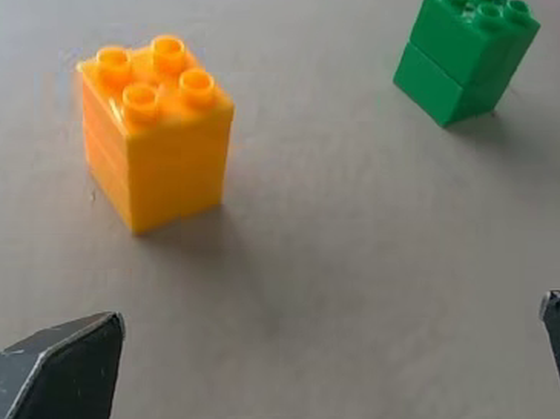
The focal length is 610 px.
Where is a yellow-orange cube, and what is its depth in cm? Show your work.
Position in the image: (158, 134)
Opposite edges: (142, 48), (178, 217)
Apparent size = sqrt((178 - 142)^2 + (217 - 48)^2) = 173 px
True size ≈ 4.4 cm
Depth = focal length * true size / apparent size = 610 * 4.4 / 173 = 15.5 cm
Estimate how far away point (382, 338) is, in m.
0.156
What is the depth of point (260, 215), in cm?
17.3
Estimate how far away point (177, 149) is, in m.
0.149
